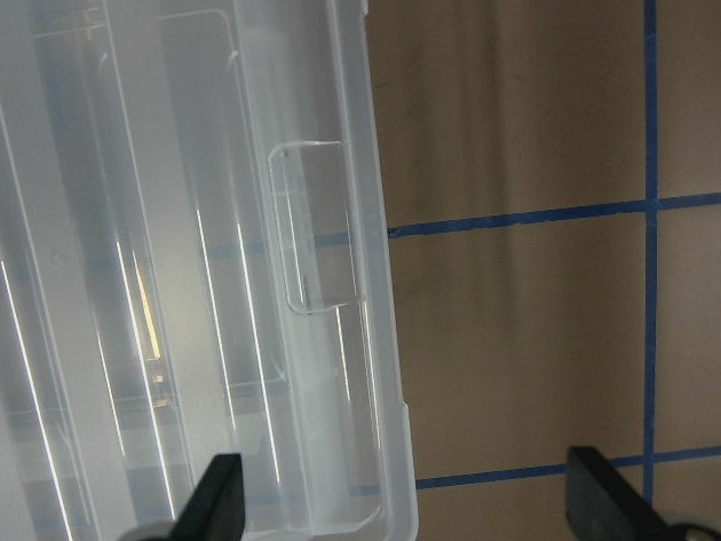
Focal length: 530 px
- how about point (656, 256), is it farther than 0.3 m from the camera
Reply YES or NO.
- YES
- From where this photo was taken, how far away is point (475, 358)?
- 0.47 m
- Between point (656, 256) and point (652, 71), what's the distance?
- 0.15 m
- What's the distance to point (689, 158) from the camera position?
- 0.44 m
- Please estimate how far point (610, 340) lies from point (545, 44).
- 0.26 m
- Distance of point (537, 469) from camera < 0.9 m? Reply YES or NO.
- YES
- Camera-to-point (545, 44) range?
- 0.42 m
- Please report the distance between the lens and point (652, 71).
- 0.43 m
